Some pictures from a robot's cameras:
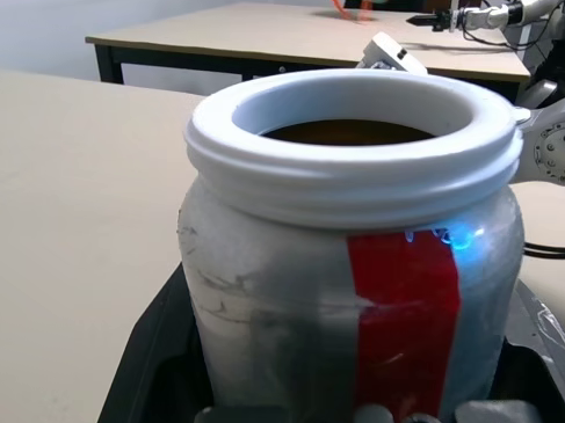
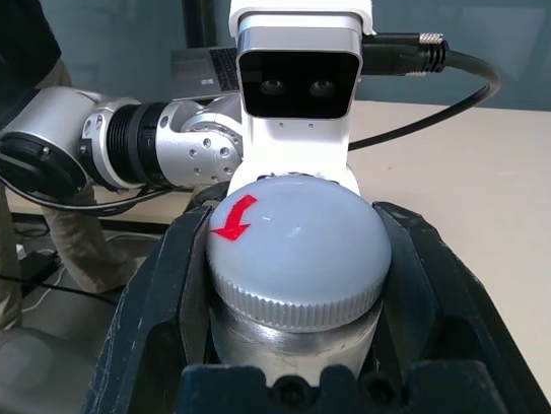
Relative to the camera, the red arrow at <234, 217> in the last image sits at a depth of 115 millimeters.
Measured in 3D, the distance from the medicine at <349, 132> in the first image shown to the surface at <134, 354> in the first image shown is 60 millimeters.
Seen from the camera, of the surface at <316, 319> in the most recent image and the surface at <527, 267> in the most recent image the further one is the surface at <527, 267> in the most recent image.
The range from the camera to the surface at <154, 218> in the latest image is 1246 millimeters.
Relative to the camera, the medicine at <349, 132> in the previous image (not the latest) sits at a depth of 96 millimeters.
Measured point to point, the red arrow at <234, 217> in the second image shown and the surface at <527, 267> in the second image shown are 356 millimeters apart.
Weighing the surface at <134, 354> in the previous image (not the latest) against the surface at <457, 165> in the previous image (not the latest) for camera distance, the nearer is the surface at <457, 165> in the previous image (not the latest).
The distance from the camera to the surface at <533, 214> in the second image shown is 437 millimeters.
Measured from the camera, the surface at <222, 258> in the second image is 104 millimeters away.
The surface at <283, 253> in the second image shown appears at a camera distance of 106 millimeters.
